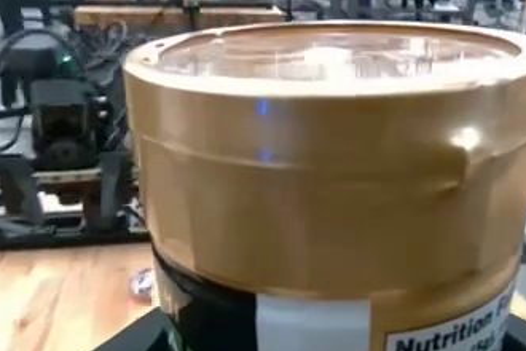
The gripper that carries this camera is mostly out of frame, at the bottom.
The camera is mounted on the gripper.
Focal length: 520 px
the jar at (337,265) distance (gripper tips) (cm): 5.2
